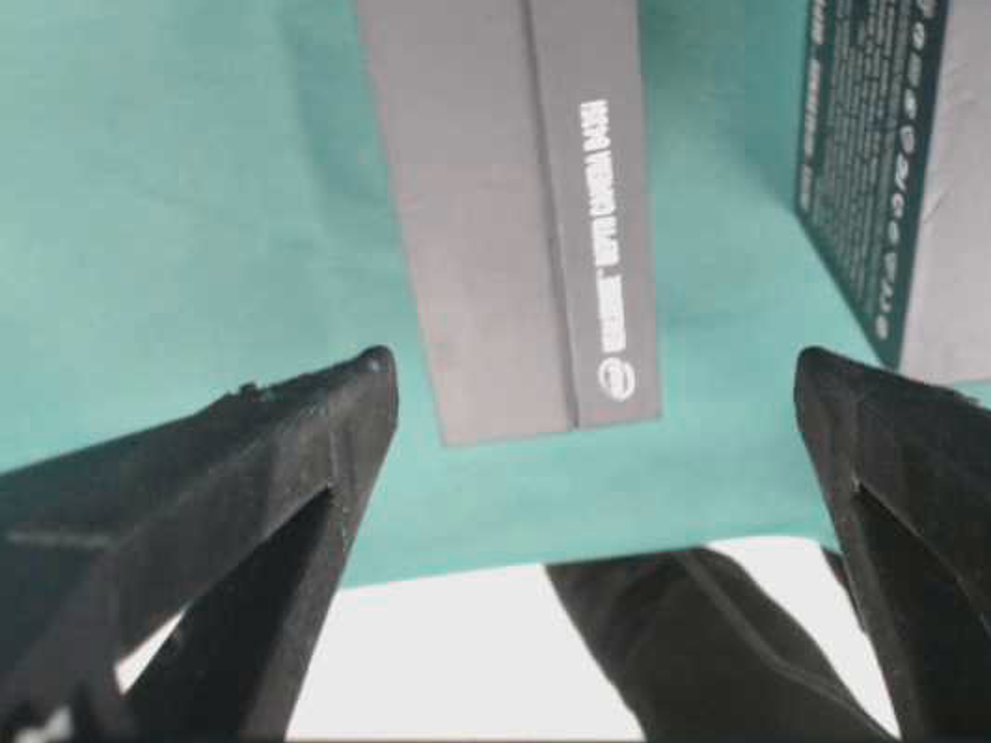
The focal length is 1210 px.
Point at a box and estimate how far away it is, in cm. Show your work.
Location: (494, 2)
Endpoints: (391, 170), (644, 147)
Size in pixels = sqrt((644 - 391)^2 + (170 - 147)^2) = 254 px
Physical size ≈ 5.2 cm
Depth = focal length * physical size / size in pixels = 1210 * 5.2 / 254 = 24.8 cm
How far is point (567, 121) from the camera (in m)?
0.24
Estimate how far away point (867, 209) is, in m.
0.30
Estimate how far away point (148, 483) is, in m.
0.11
